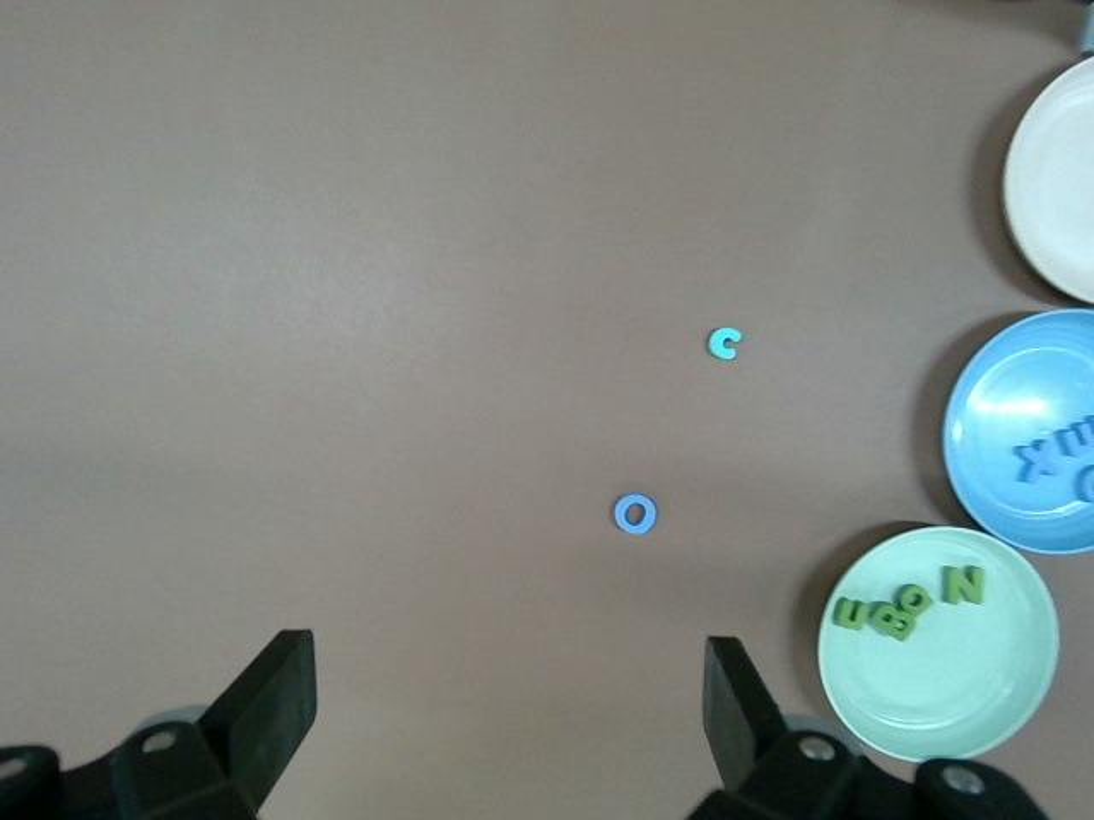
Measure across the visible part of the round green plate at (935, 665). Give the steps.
Physical size ≈ 19.8 cm
Edges: (817, 644), (1058, 644)
Apparent size = 1058 − 817 = 241 px
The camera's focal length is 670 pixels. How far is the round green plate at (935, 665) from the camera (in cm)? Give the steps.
Distance from the camera = focal length × physical size / apparent size = 670 × 19.8 / 241 = 55.0 cm
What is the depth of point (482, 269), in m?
0.527
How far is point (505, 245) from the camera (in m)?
0.526
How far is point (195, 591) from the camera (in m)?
0.539
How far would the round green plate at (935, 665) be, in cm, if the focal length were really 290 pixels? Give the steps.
Distance from the camera = focal length × physical size / apparent size = 290 × 19.8 / 241 = 23.8 cm
